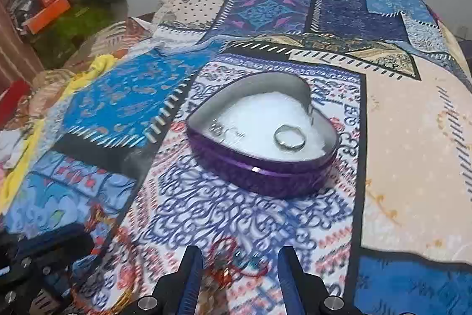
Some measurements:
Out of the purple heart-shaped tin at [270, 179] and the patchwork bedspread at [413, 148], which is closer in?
purple heart-shaped tin
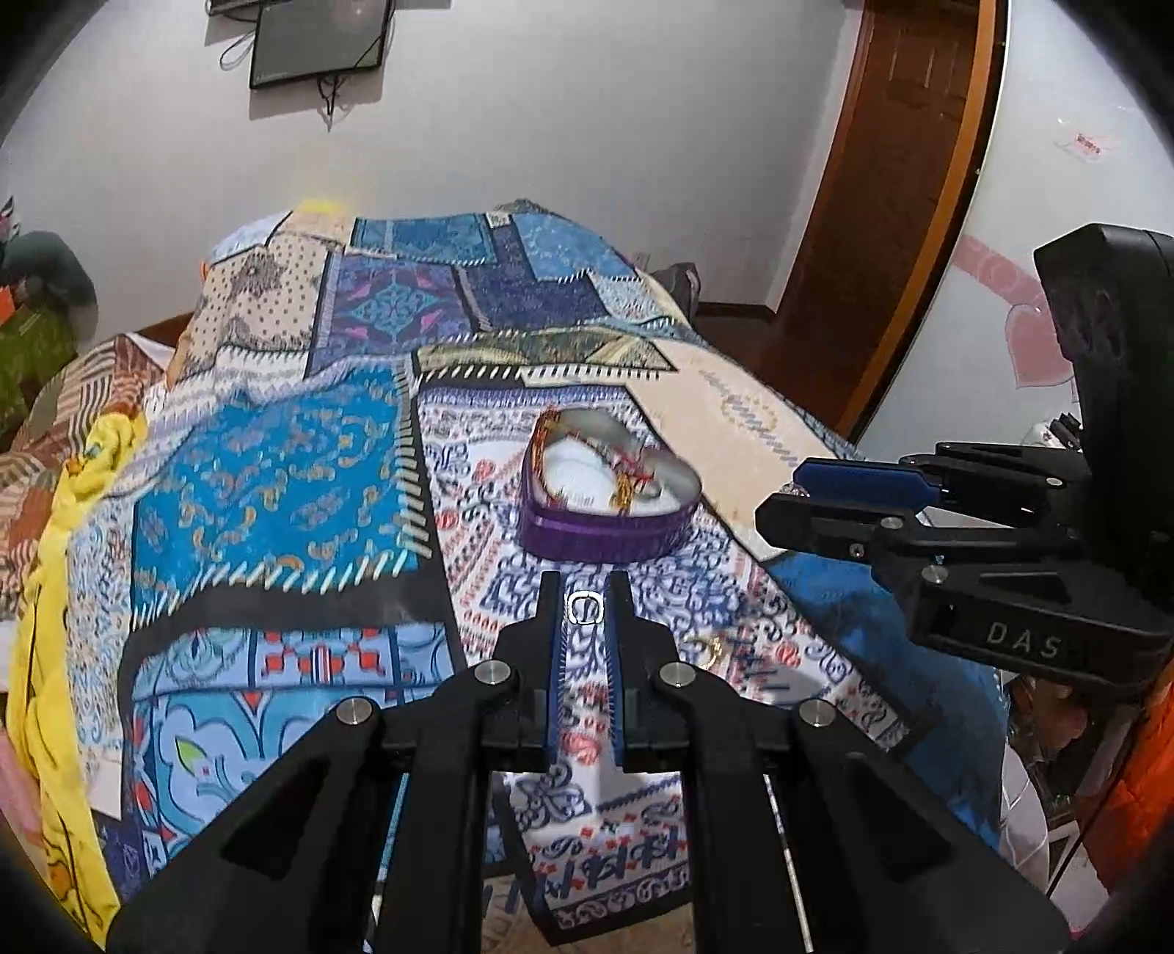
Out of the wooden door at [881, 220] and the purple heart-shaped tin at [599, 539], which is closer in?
purple heart-shaped tin
